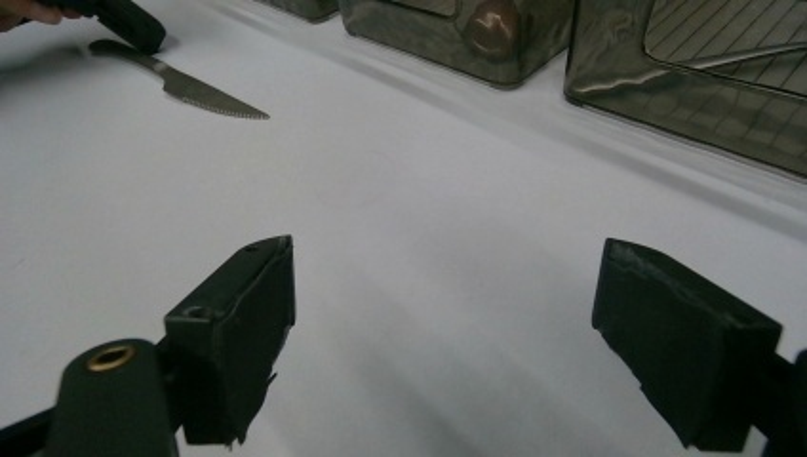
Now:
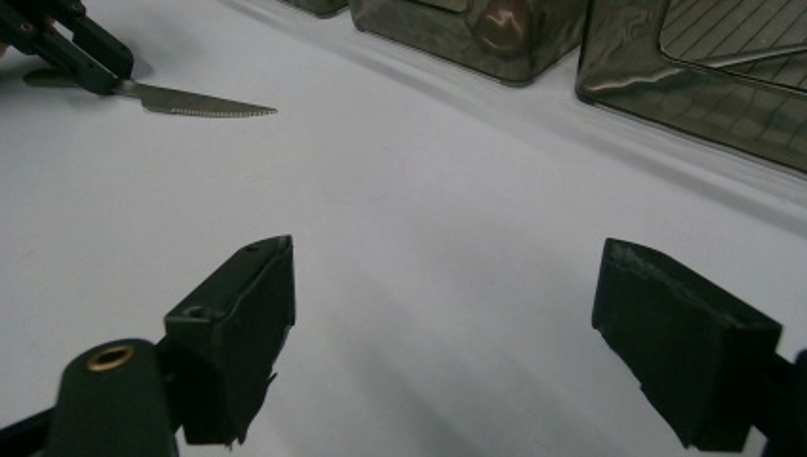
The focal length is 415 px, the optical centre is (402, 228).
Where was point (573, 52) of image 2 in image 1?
[561, 54]
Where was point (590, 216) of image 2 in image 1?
[580, 216]
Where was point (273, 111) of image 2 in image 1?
[265, 116]
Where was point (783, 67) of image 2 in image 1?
[767, 67]
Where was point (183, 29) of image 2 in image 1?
[175, 35]
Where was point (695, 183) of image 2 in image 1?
[682, 183]
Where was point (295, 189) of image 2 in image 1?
[288, 194]
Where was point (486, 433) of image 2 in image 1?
[477, 433]
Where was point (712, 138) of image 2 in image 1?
[699, 138]
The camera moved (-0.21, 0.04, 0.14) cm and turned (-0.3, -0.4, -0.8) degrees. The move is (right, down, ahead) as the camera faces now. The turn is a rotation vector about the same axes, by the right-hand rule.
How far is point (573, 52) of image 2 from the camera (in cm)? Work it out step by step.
Match in image 1: (561, 54)
Lens distortion: small
Without the rotation = (561, 54) rotated by (0.3, 0.4, 0.8) degrees = (567, 53)
Disparity in x = 567 - 573 = -6 px, too small to triangulate
Depth by eye: about 23.5 cm
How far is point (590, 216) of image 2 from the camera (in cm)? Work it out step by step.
Match in image 1: (580, 216)
Lens distortion: small
Without the rotation = (580, 216) rotated by (0.3, 0.4, 0.8) degrees = (584, 216)
Disparity in x = 584 - 590 = -6 px, too small to triangulate
Depth by eye: about 15.9 cm
